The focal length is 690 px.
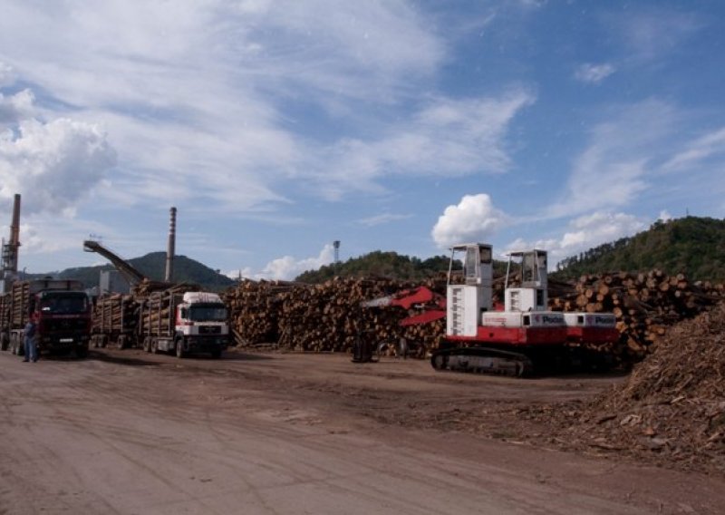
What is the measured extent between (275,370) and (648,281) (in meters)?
11.7

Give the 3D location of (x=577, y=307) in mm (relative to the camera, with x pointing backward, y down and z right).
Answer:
(-21234, 1549, 6629)

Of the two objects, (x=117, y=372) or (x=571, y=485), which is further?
(x=117, y=372)

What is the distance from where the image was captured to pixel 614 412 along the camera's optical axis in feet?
32.2

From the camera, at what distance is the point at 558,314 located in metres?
18.0

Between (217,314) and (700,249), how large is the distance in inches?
1157

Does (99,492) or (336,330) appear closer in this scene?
(99,492)

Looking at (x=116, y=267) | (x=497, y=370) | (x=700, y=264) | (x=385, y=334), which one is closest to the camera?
(x=497, y=370)

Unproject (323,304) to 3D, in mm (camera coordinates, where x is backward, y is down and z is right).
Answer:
(-30156, 2041, -1685)

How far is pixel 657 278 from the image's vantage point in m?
20.8

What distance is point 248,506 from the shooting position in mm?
6188

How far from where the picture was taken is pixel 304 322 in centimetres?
3100

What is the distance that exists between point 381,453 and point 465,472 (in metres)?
1.34

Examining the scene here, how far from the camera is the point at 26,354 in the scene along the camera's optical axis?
2533cm

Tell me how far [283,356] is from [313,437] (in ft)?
61.6

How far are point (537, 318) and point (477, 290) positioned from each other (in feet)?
6.07

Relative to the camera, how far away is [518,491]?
21.9ft

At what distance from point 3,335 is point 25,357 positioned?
329 inches

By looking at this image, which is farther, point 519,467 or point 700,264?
point 700,264

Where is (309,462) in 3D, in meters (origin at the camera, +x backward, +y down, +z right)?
(-7.89, 2.35, -0.61)

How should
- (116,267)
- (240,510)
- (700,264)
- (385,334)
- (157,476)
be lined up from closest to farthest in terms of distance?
(240,510) → (157,476) → (385,334) → (700,264) → (116,267)

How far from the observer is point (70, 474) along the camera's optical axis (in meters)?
7.38

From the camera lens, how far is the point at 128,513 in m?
6.01
